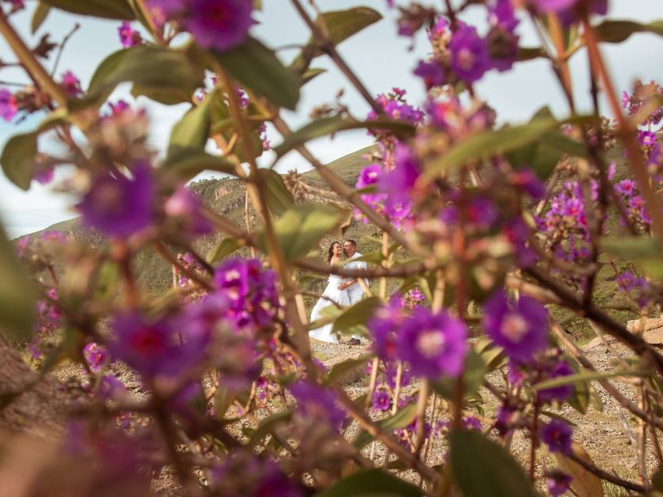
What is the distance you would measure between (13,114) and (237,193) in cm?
2159

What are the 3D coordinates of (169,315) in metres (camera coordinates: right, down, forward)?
(-0.14, 0.06, 0.53)

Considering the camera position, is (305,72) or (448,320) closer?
(448,320)

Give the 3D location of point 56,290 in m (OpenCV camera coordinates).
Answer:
(-0.63, 0.10, 1.42)

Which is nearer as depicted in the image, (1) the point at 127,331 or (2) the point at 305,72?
(1) the point at 127,331

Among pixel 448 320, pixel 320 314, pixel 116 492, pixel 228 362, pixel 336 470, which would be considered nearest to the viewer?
pixel 116 492

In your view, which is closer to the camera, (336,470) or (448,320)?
(448,320)

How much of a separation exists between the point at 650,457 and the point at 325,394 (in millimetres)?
2980

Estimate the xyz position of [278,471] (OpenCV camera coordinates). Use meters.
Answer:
(-0.05, 0.23, 0.63)

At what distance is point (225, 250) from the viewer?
1.39 m

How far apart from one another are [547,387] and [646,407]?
0.73m

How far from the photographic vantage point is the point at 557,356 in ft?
3.43

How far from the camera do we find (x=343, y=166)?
27.5 m

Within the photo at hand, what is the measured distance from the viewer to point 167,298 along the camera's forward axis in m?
1.04

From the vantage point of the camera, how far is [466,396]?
1.57m

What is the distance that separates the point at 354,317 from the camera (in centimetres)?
111

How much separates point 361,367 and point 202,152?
4467 mm

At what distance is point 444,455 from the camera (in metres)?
1.94

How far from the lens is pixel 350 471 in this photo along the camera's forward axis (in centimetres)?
111

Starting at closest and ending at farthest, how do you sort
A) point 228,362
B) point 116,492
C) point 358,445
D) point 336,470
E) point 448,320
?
1. point 116,492
2. point 228,362
3. point 448,320
4. point 336,470
5. point 358,445

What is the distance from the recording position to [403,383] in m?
1.96

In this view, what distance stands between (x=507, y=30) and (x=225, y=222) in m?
0.54

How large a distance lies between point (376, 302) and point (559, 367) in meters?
0.35
